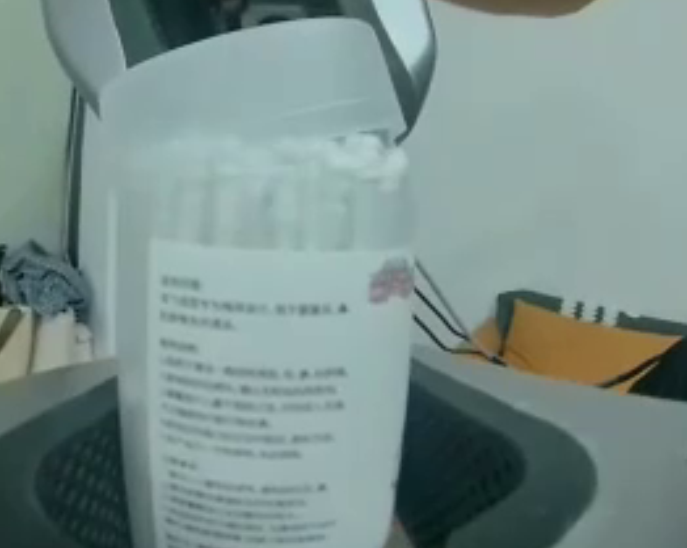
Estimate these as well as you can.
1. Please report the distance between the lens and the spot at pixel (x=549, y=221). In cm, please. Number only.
132.9
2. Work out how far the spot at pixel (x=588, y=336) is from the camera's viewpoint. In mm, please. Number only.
1192
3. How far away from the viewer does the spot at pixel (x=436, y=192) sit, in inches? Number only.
59.8
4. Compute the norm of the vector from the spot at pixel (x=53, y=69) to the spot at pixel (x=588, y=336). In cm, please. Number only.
179.7
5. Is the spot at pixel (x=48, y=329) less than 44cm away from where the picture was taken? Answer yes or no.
no
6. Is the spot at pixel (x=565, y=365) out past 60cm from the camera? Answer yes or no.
yes
